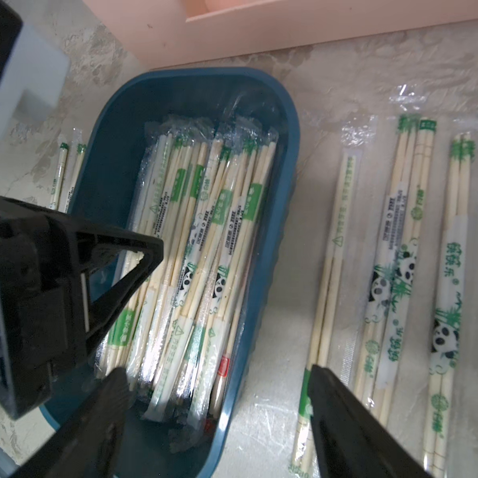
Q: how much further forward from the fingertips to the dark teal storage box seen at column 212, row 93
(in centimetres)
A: 15.2
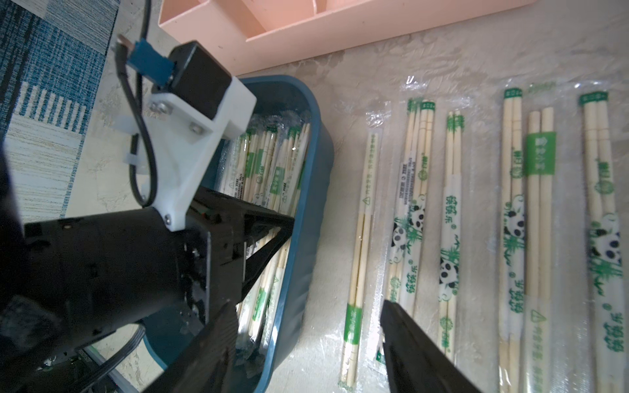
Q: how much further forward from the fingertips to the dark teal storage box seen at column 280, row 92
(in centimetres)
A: 15.0
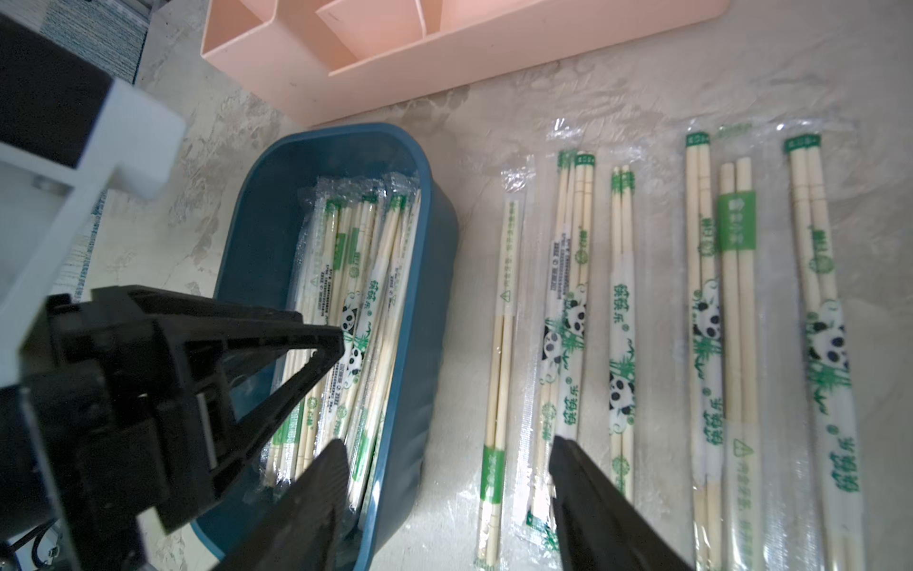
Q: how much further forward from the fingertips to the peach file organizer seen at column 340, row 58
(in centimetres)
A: 22.9
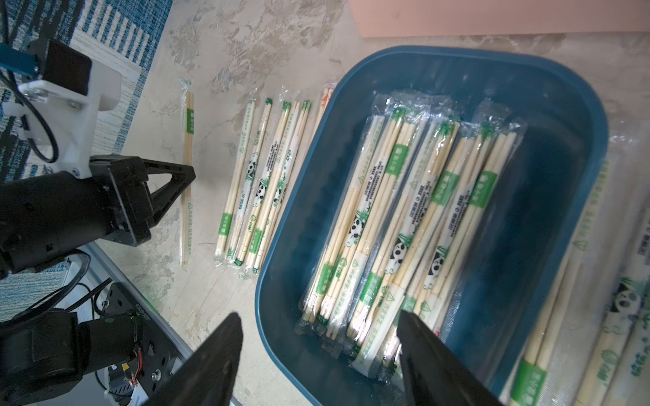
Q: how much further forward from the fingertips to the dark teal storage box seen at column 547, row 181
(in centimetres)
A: 8.1
